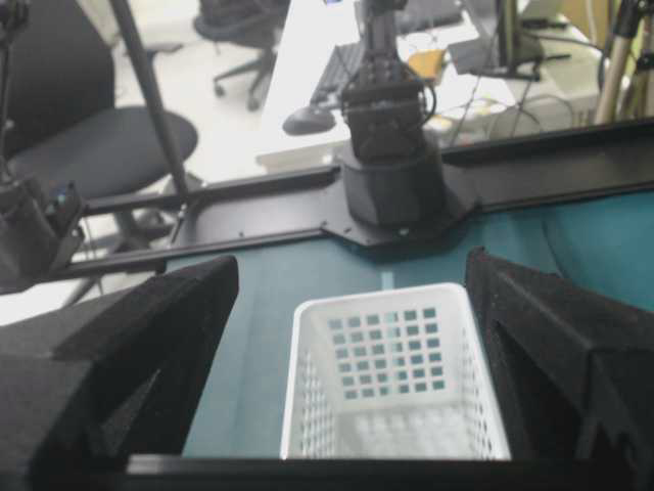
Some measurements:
Give the 3D distance separating the office chair at (93, 134) and the basket at (388, 353).
About 155 cm
The office chair at (93, 134): less than 100 cm from camera? Write 1 for yes and 0 for no.
0
Distance of the basket at (388, 353) from the lens?
About 56 cm
Please tell me whether pixel (529, 57) or pixel (229, 193) is farther from the camera.
Pixel (529, 57)
